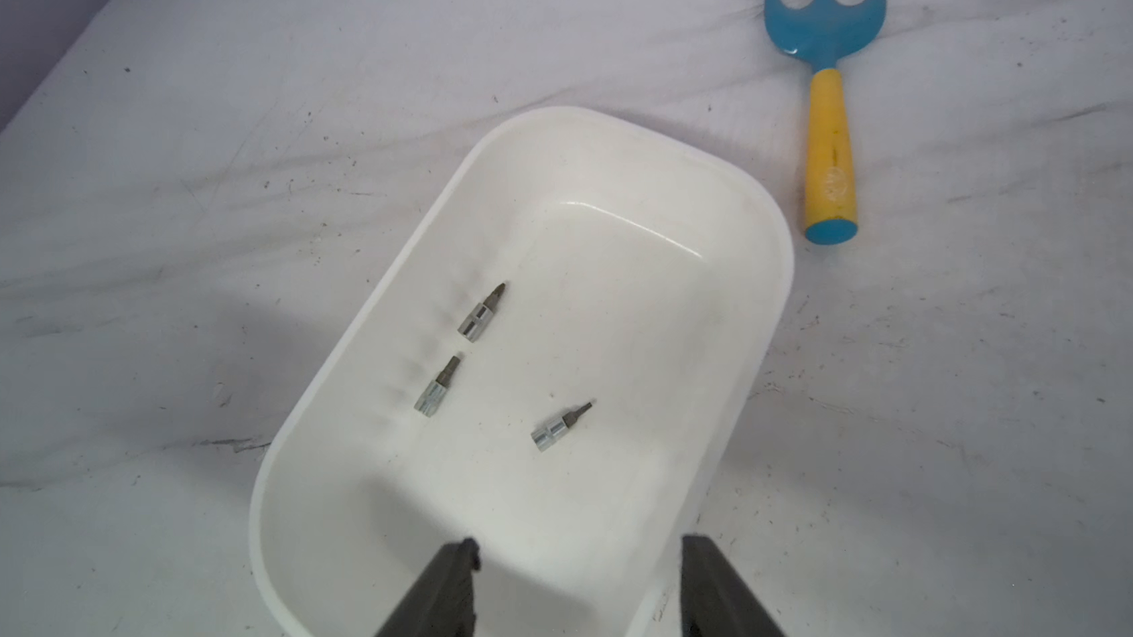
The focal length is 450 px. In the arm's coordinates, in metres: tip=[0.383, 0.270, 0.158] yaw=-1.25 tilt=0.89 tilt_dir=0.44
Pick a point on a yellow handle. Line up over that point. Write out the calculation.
Yellow handle: pixel (829, 143)
Spot straight below the gripper: (614, 540)
Gap right in the picture ≈ 0.127 m
Gap up in the picture ≈ 0.190 m
Picture right, in the arm's axes = (cos(yaw), sin(yaw)) = (cos(-1.25), sin(-1.25)) = (0.315, -0.949)
Picture up, in the arm's axes = (-sin(yaw), cos(yaw)) = (0.949, 0.315)
Move = gap right × picture right + gap up × picture up = 0.127 × (0.315, -0.949) + 0.190 × (0.949, 0.315) = (0.220, -0.061) m
Goal = tip + move = (0.383, 0.270) + (0.220, -0.061) = (0.603, 0.209) m
Length of the move = √(0.220² + (-0.061)²) = 0.228 m
Already lined up (within 0.02 m)? 0.228 ≥ 0.02, so no
